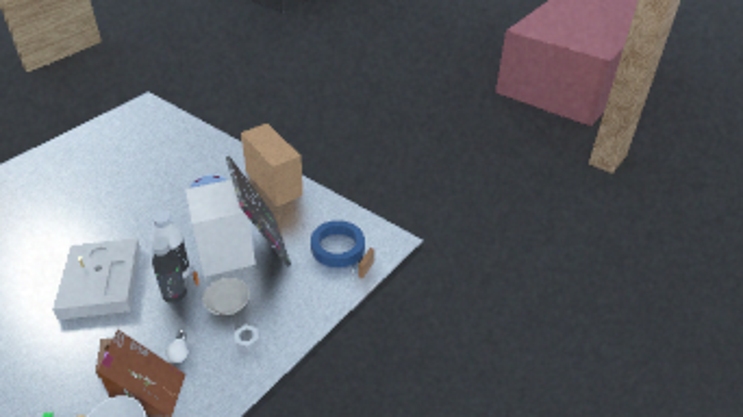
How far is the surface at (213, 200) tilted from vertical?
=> 90 deg.
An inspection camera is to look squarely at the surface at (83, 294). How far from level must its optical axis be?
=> 89 deg.
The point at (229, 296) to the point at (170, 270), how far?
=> 12cm.
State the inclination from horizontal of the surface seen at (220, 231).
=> 90 deg.
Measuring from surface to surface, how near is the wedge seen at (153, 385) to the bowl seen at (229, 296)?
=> 11cm.
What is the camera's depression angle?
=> 42 deg.
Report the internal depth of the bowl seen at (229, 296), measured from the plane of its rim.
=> 2cm.
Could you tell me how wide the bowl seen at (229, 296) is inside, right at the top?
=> 8cm.
